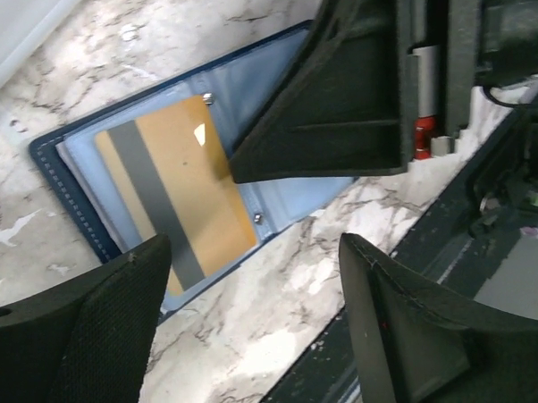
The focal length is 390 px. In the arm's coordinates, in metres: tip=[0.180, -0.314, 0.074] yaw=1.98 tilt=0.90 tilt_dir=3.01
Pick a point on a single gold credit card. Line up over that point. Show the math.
Single gold credit card: pixel (178, 188)
Going straight down, the gripper lands at: (202, 219)
Offset right in the picture ≈ -0.012 m
Offset up in the picture ≈ 0.015 m
Picture right, in the arm's axes = (cos(yaw), sin(yaw)) = (cos(1.98), sin(1.98)) = (-0.398, 0.917)
Picture up, in the arm's axes = (-sin(yaw), cos(yaw)) = (-0.917, -0.398)
Move = offset right · picture right + offset up · picture up = -0.012 · (-0.398, 0.917) + 0.015 · (-0.917, -0.398) = (-0.009, -0.017) m
Goal = tip + move = (0.180, -0.314) + (-0.009, -0.017) = (0.171, -0.331) m
Length of the move = √((-0.009)² + (-0.017)²) = 0.019 m
Lined up to begin with (within 0.02 m)? 0.019 < 0.02, so yes
